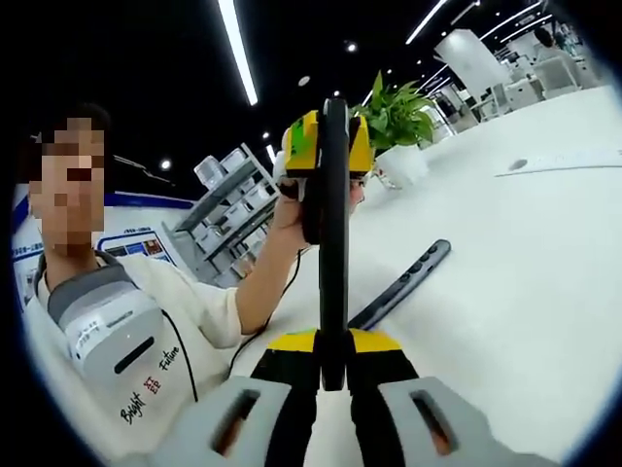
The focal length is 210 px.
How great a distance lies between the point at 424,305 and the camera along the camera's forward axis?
0.170 metres

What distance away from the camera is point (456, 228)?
9.17 inches

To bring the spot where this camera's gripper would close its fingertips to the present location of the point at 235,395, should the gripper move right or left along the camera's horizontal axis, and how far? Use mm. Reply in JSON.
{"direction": "left", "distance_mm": 42}

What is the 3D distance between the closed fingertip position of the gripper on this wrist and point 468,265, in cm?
13.5

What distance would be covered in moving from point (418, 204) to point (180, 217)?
3.299 metres

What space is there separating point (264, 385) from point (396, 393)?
4.5 centimetres

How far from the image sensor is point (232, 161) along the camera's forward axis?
7.492ft

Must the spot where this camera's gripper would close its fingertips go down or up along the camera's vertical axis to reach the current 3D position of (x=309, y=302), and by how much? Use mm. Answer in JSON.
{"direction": "down", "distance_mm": 61}

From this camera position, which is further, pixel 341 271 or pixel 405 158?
pixel 405 158

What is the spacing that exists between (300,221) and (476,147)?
0.564 metres

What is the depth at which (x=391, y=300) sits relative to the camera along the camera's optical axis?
0.195 metres

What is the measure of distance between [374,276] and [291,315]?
0.180 metres

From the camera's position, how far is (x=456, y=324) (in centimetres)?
12.5

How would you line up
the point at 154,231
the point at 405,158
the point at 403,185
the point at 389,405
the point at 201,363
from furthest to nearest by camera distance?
the point at 154,231
the point at 403,185
the point at 405,158
the point at 201,363
the point at 389,405

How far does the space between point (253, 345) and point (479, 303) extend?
0.375 metres

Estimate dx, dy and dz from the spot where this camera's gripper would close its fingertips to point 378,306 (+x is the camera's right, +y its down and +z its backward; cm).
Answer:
(4.1, 1.5, -7.1)

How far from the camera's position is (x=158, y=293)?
0.265 metres

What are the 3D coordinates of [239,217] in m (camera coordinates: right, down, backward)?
(-1.093, -0.259, -2.356)

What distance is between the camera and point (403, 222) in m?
0.387

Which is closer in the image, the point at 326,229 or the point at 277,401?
the point at 277,401

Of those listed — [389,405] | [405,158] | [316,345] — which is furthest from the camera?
[405,158]

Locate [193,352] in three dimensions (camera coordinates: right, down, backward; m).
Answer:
(-0.235, 0.200, -0.259)

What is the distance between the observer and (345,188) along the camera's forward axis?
9.2 cm

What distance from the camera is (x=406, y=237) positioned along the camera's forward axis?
12.55 inches

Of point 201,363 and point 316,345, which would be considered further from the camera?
point 201,363

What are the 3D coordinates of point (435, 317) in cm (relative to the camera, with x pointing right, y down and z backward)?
(9.1, 6.7, -14.6)

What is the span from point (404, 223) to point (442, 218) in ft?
0.335
